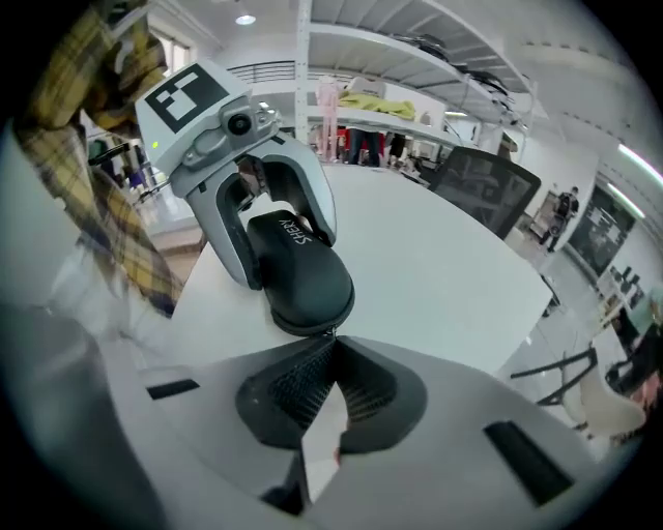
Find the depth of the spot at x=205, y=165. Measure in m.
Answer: 0.09 m.
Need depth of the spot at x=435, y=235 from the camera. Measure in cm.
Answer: 27 cm.
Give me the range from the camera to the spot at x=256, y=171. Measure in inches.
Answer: 5 in.
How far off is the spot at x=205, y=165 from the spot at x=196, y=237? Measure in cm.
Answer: 143 cm.
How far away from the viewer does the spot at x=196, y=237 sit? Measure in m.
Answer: 1.04 m.
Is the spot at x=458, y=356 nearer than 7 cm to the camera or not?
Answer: No.
